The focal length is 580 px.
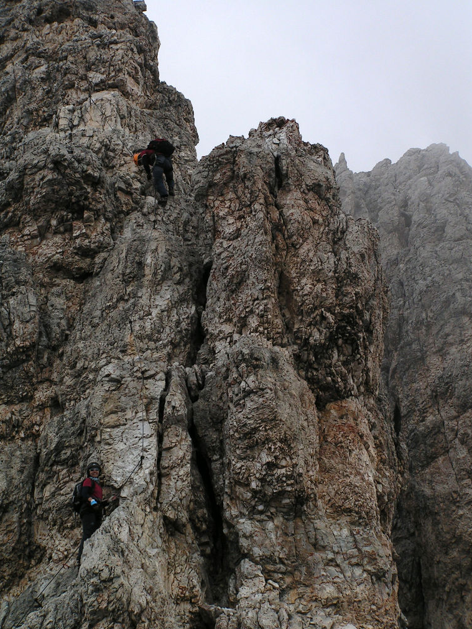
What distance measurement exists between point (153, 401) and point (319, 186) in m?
9.35

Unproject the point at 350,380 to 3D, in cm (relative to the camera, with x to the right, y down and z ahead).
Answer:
(327, 189, 1646)

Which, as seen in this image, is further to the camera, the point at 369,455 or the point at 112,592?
the point at 369,455

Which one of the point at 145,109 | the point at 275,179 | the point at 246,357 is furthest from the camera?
the point at 145,109

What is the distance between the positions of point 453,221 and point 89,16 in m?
23.9

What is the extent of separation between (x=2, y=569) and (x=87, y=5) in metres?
24.5

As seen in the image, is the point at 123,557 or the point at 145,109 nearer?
the point at 123,557

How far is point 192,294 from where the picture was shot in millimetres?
18482

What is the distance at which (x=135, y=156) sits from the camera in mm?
20767

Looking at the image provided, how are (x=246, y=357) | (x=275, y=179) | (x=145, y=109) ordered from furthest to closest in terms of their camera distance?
1. (x=145, y=109)
2. (x=275, y=179)
3. (x=246, y=357)

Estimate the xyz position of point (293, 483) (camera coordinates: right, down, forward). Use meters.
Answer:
(1.35, 3.99, 13.56)

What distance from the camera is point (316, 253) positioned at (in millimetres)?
17607

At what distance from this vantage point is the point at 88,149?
20.8 metres

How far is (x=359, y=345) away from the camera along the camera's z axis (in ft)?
54.9

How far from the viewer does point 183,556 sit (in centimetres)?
1327

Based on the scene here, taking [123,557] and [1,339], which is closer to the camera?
[123,557]

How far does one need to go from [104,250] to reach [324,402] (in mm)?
8907

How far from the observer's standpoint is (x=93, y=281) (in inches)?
739

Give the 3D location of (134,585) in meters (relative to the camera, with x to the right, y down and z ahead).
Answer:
(-2.11, 5.61, 11.91)

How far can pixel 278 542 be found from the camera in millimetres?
13262

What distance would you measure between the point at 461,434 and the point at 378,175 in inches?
1092

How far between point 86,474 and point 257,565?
15.4 ft

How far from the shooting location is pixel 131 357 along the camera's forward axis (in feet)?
53.6
